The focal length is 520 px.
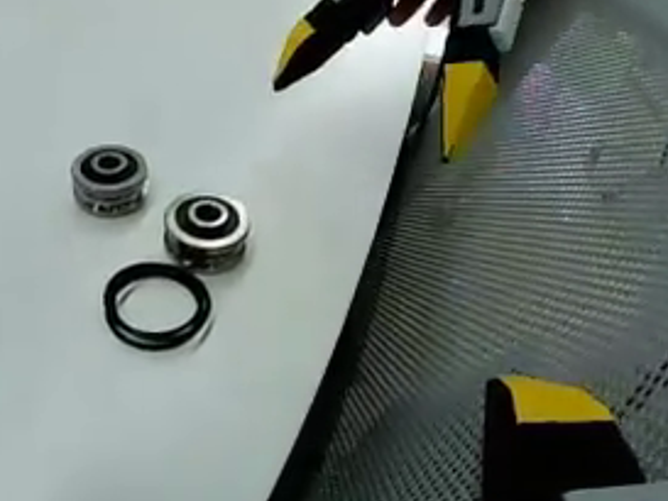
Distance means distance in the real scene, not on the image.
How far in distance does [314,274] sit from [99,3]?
41.5cm

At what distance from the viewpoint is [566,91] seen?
25.7 centimetres

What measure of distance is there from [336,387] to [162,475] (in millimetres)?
98

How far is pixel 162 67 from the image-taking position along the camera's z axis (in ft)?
1.255

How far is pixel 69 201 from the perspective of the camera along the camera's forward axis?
25.4 centimetres

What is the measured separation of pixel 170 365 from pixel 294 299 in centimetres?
6.8

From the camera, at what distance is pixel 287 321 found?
0.236 metres

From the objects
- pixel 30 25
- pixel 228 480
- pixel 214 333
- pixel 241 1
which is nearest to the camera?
pixel 228 480

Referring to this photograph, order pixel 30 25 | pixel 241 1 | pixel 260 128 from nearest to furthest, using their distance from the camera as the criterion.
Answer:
1. pixel 260 128
2. pixel 30 25
3. pixel 241 1

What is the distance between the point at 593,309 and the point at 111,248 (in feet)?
0.712

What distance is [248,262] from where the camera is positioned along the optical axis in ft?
0.838

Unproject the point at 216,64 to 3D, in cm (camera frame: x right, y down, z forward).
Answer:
(-9.6, -15.5, 40.3)

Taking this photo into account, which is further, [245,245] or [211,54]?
[211,54]

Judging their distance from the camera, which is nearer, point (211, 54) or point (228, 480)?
point (228, 480)

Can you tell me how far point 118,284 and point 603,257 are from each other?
0.206 meters

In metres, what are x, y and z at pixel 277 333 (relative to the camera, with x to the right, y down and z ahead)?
(-0.024, 0.038, 0.230)

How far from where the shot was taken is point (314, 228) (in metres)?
0.285

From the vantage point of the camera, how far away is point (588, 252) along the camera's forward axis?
0.190 metres

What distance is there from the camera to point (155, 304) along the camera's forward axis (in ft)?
0.736

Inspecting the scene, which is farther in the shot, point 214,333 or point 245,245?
point 245,245

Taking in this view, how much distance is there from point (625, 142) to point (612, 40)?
3.06 inches

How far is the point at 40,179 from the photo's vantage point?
259 mm

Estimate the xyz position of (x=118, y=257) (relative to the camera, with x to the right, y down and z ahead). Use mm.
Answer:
(-104, 6, 237)
